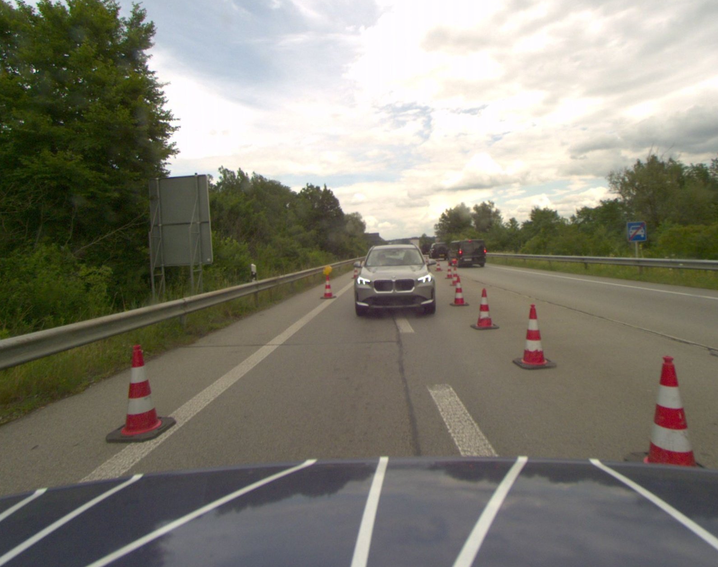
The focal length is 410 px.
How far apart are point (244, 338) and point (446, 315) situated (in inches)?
183

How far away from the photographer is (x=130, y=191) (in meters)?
10.7

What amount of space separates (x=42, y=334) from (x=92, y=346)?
9.17 ft

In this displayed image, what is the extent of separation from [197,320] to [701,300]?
39.8ft

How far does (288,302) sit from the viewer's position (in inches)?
543

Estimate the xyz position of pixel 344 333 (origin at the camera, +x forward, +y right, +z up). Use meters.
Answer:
(8.33, -0.25, -0.98)

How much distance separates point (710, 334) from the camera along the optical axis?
6660 millimetres

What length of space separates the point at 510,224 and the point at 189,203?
232 feet

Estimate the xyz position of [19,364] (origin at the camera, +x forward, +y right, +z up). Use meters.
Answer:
(4.81, -3.68, -0.86)

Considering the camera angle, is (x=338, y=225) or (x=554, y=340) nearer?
(x=554, y=340)

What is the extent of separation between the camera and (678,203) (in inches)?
1429

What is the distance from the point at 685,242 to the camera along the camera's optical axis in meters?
17.9

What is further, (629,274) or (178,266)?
(629,274)

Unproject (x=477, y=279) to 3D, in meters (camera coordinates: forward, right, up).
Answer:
(18.76, 5.57, 0.18)

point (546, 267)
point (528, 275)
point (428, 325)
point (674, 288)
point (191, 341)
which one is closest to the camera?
point (191, 341)

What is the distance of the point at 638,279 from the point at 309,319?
12.3m

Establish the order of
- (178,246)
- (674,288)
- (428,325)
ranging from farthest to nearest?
(674,288) → (178,246) → (428,325)

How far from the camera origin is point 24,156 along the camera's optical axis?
10342mm

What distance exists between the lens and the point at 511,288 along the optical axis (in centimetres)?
1489

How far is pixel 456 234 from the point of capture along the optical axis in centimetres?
7606

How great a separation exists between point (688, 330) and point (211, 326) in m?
9.37

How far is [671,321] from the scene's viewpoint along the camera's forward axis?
786 cm

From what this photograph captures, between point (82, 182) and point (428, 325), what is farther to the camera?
point (82, 182)
